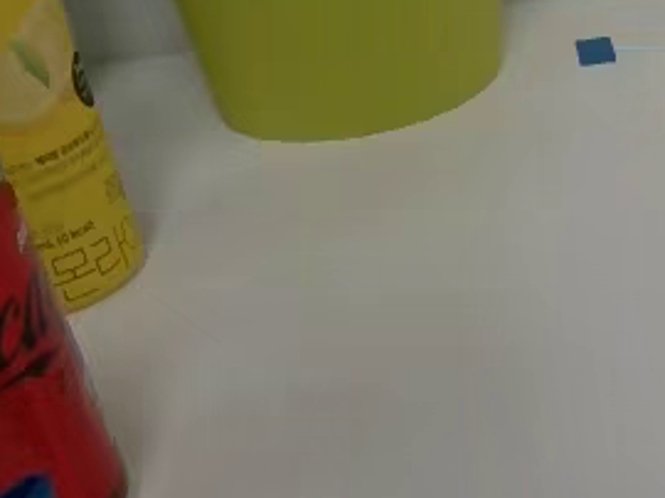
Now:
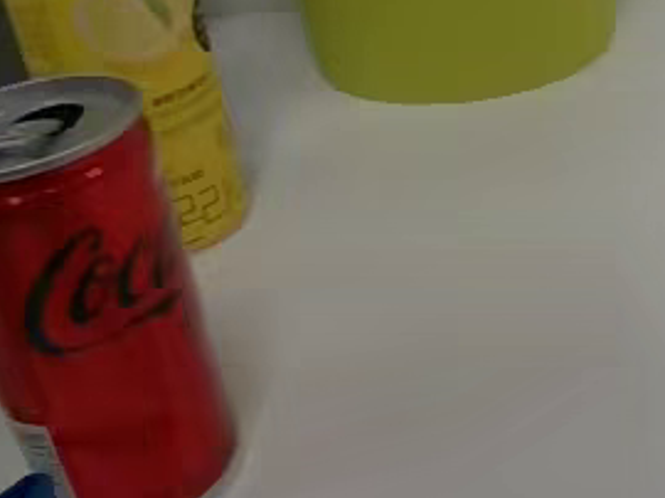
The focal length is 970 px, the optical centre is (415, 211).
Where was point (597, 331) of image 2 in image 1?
[477, 356]
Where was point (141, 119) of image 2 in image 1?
[4, 185]
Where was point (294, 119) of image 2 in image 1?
[191, 163]
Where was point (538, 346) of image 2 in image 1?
[421, 375]
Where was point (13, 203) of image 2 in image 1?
out of view
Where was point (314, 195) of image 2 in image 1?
[209, 239]
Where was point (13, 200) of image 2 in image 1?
out of view
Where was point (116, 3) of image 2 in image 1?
out of view
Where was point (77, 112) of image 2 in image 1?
out of view
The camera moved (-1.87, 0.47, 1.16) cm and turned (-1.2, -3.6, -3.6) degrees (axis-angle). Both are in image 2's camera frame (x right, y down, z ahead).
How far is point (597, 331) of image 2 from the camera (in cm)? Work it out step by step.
Match in image 1: (477, 356)
Lens distortion: small
Corrected for the turn = (477, 356) rotated by (1.2, 3.6, 3.6) degrees = (530, 342)
Shift in x = 530 - 597 = -67 px
Pixels from centre = 530 - 415 = 115 px
Depth = (focal length * move right - pixels from centre * move ahead) / shift = (970 * (-1.87) - 115 * 1.16) / (-67) = (-1813.9 - 133.4) / (-67) = -1947.3 / (-67) = 29.1 cm
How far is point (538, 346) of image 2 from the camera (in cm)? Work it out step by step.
Match in image 1: (421, 375)
Lens distortion: small
Corrected for the turn = (421, 375) rotated by (1.2, 3.6, 3.6) degrees = (472, 356)
Shift in x = 472 - 538 = -66 px
Pixels from centre = 472 - 415 = 57 px
Depth = (focal length * move right - pixels from centre * move ahead) / shift = (970 * (-1.87) - 57 * 1.16) / (-66) = (-1813.9 - 66.12) / (-66) = -1880.02 / (-66) = 28.5 cm
